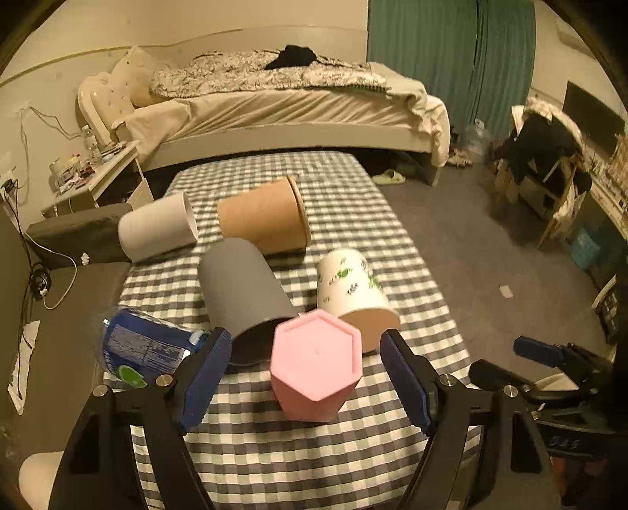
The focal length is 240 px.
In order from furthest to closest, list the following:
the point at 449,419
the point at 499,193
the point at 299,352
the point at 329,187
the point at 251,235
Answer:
1. the point at 499,193
2. the point at 329,187
3. the point at 251,235
4. the point at 299,352
5. the point at 449,419

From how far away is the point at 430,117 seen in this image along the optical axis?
104.4 centimetres

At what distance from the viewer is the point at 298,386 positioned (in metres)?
0.107

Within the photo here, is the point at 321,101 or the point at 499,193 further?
the point at 499,193

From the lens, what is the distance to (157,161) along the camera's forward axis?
104.3cm

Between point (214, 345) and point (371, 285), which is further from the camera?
point (371, 285)

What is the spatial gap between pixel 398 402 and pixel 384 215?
0.259 m

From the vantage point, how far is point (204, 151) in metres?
1.065

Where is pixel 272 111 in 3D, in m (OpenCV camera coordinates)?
(-0.161, -0.774, 0.999)

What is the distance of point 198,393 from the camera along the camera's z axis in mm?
74

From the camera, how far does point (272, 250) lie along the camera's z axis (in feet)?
0.842

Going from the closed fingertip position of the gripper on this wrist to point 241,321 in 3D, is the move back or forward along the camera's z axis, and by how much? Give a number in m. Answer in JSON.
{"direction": "forward", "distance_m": 0.029}

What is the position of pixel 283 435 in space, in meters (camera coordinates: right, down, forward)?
(-0.017, 0.135, 0.162)

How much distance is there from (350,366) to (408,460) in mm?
131

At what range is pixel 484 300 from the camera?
2.736ft

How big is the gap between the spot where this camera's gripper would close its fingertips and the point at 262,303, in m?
0.051

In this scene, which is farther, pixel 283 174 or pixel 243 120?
pixel 243 120

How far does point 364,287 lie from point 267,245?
0.114 meters

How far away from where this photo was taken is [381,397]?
182 millimetres

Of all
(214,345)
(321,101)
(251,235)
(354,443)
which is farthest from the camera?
(321,101)

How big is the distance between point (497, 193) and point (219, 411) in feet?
6.697

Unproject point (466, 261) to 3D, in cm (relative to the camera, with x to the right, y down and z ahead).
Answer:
(77.7, -3.6, 97.9)

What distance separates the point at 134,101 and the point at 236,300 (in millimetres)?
1729

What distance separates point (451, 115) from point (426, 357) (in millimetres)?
3477

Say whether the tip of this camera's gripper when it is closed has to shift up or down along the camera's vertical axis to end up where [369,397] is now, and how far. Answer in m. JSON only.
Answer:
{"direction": "down", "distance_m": 0.076}

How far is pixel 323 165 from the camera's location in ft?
1.461

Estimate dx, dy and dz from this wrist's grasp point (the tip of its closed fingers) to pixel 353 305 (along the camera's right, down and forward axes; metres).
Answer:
(0.034, -0.009, 0.038)
